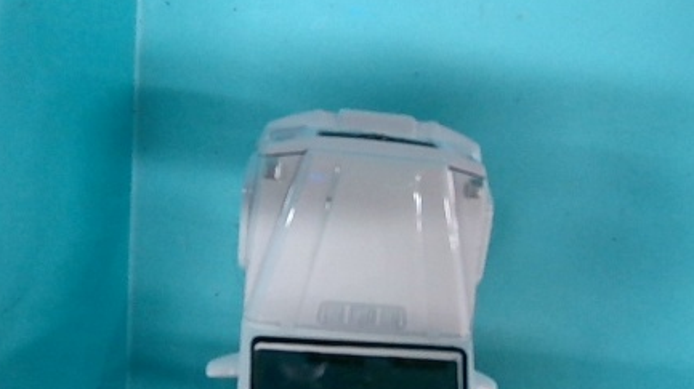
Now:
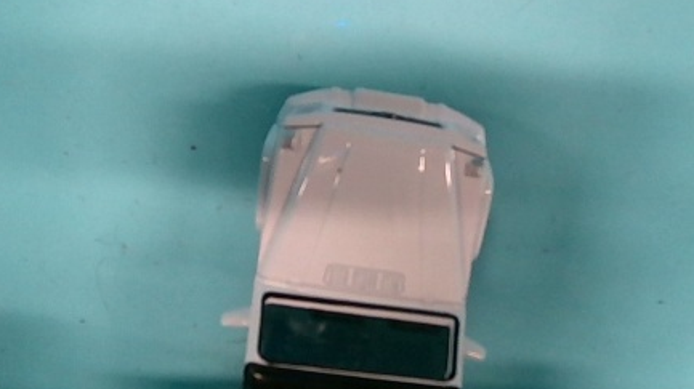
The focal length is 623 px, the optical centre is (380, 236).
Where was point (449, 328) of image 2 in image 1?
moved
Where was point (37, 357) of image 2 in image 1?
[175, 324]
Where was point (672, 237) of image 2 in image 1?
out of view
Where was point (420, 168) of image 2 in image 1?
moved
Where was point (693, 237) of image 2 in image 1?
out of view
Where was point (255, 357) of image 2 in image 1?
moved
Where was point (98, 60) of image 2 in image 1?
[248, 75]
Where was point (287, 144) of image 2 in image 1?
moved
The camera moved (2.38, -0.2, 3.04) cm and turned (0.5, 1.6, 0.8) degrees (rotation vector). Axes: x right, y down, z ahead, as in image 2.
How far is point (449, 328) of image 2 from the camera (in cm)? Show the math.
Same point in image 1: it moved, so can't triangulate
Estimated depth ≈ 12.3 cm
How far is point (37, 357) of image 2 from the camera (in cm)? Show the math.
Same point in image 1: (175, 324)
Lens distortion: small
With the camera's turn undone = (175, 324) rotated by (-0.5, -1.6, -0.8) degrees = (157, 333)
Parallax in x = 157 − 37 = 120 px
Pixels from centre = 157 − 380 = -223 px
Depth = (focal length × move right − pixels from centre × move ahead) ÷ parallax = (623 × 2.38 − (-223) × 3.04) ÷ 120 = (1482.74 − (-677.92)) ÷ 120 = 2160.66 ÷ 120 = 18.0 cm
